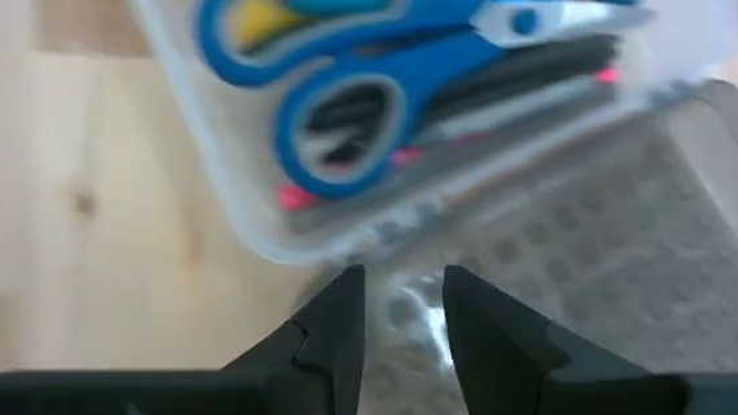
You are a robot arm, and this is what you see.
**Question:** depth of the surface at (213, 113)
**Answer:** About 14.8 cm from the camera.

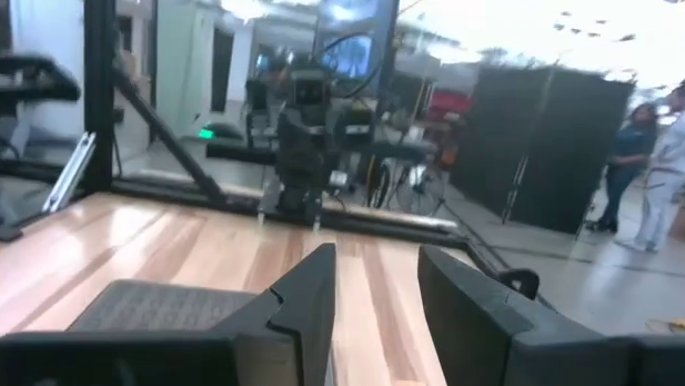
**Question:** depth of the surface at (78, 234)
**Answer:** About 51.5 cm from the camera.

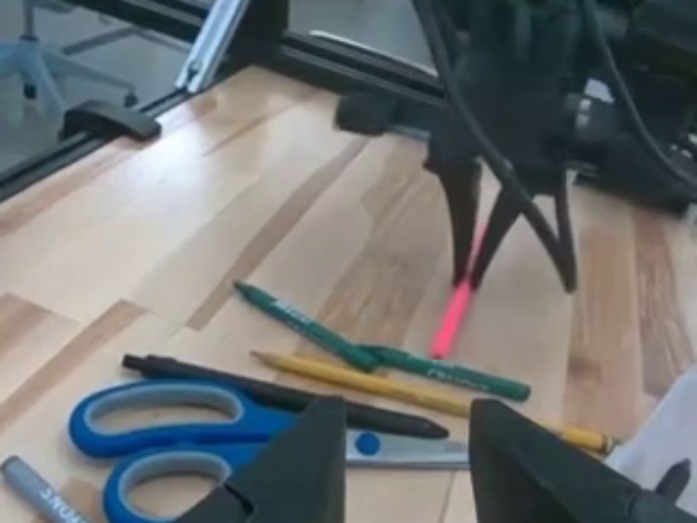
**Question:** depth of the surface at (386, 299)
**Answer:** About 40.0 cm from the camera.

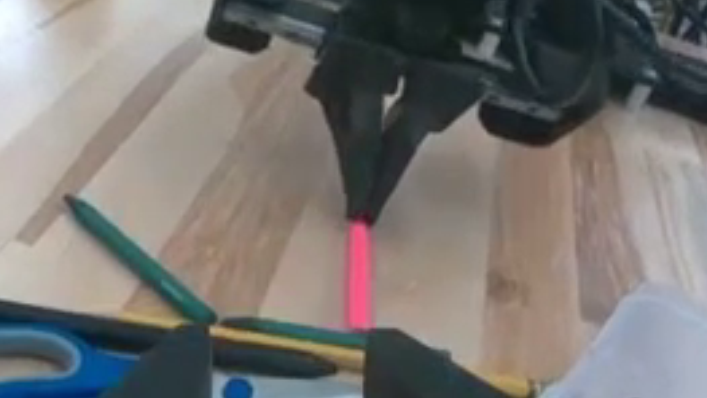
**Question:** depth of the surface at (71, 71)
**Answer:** About 44.3 cm from the camera.

